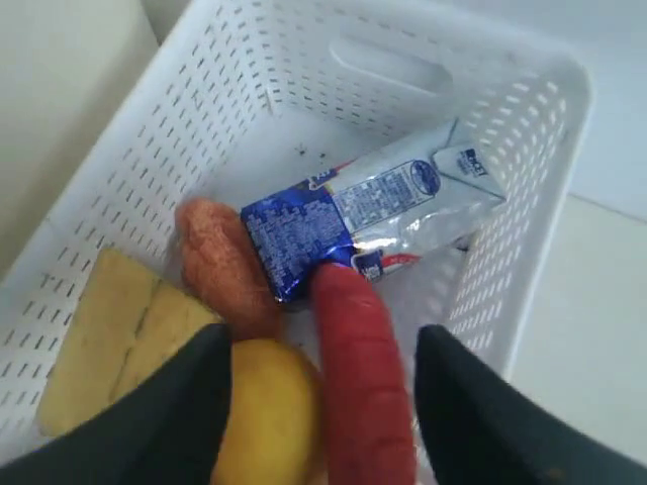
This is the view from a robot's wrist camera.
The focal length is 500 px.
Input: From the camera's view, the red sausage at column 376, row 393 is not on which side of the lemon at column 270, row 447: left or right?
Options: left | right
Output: left
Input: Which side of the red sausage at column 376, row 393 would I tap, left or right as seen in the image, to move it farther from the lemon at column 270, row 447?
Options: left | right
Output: left
